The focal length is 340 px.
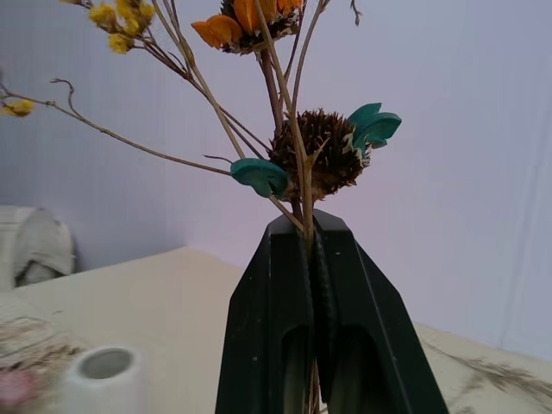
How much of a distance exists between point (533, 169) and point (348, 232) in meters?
0.551

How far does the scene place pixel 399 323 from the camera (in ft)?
0.198

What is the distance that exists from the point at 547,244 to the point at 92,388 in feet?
1.931

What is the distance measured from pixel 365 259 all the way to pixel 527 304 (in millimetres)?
590

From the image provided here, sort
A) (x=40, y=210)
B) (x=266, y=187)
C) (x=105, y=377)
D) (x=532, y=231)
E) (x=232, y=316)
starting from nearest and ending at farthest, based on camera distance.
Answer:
(x=232, y=316), (x=266, y=187), (x=105, y=377), (x=532, y=231), (x=40, y=210)

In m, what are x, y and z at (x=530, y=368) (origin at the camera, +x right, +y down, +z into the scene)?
(0.363, 0.227, 0.466)

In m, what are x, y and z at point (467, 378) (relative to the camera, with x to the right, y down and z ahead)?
(0.259, 0.226, 0.437)

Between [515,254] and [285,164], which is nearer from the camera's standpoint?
[285,164]

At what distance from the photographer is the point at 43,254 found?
963 millimetres

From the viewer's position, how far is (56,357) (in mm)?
416

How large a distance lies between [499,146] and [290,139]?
53.9cm

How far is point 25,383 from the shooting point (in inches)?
11.92

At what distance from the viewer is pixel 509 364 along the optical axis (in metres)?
0.475

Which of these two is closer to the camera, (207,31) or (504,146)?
(207,31)

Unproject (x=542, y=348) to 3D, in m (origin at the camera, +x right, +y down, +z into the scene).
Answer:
(0.410, 0.215, 0.501)

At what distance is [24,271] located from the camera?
0.926 meters

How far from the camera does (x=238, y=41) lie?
0.105 metres

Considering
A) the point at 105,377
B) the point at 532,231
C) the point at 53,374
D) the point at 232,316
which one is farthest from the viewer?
the point at 532,231

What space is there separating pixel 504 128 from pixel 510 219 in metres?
0.138

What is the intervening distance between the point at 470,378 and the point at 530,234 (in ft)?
0.755

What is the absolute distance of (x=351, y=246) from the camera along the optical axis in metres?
0.073

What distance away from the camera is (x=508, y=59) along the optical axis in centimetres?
48.4

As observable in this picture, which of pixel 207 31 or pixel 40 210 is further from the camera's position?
pixel 40 210
